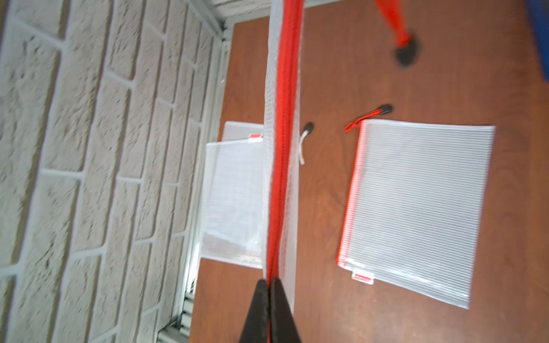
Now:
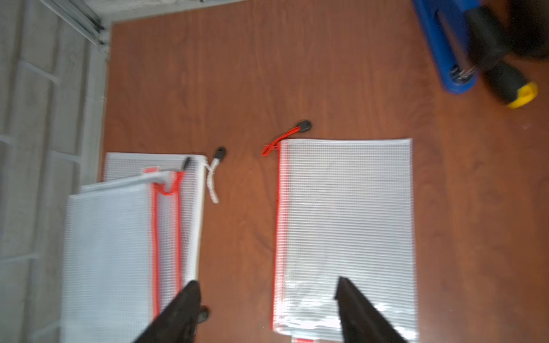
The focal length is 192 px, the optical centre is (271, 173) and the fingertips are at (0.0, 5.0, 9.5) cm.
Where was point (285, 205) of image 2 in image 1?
[359, 173]
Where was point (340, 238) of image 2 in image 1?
[405, 205]
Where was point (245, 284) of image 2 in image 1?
[319, 227]
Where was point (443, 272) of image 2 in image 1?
[506, 249]
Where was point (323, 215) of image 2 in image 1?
[393, 185]
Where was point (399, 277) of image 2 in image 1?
[459, 246]
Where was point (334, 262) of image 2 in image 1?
[397, 223]
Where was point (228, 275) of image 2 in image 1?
[306, 219]
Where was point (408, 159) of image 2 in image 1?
[488, 145]
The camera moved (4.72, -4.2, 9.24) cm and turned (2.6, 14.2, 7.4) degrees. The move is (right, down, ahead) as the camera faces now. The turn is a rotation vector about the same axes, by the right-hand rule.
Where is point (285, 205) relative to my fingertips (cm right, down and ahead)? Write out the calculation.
In image 1: (359, 173)
Lens distortion: small
Without the rotation = (359, 173) rotated by (-2.6, -14.2, -7.4) degrees = (306, 174)
Shift in y = 174 − 205 = -31 px
Pixels from centre = 174 − 173 = 1 px
Depth = (focal length × move down − pixels from centre × move ahead) ÷ shift = (192 × (-4.2) − 1 × 9.24) ÷ (-31) = (-806.4 − 9.24) ÷ (-31) = -815.64 ÷ (-31) = 26.3 cm
Right of the camera ≈ 1.8 cm
Down from the camera ≈ 4.1 cm
From the fingertips = (right, down, depth) − fingertips = (1.8, 4.1, 26.3) − (0.0, 5.0, 9.5) = (1.8, -0.9, 16.8) cm
Between the fingers? no
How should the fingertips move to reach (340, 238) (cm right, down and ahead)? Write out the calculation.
In image 1: (405, 205)
Lens distortion: small
Without the rotation = (405, 205) rotated by (-2.6, -14.2, -7.4) degrees = (347, 197)
Shift in y = 197 − 238 = -41 px
Pixels from centre = 197 − 173 = 24 px
Depth = (focal length × move down − pixels from centre × move ahead) ÷ shift = (192 × (-4.2) − 24 × 9.24) ÷ (-41) = (-806.4 − 221.76) ÷ (-41) = -1028.16 ÷ (-41) = 25.1 cm
Right of the camera ≈ 9.0 cm
Down from the camera ≈ 7.9 cm
From the fingertips = (right, down, depth) − fingertips = (9.0, 7.9, 25.1) − (0.0, 5.0, 9.5) = (9.0, 2.9, 15.6) cm
Between the fingers? no
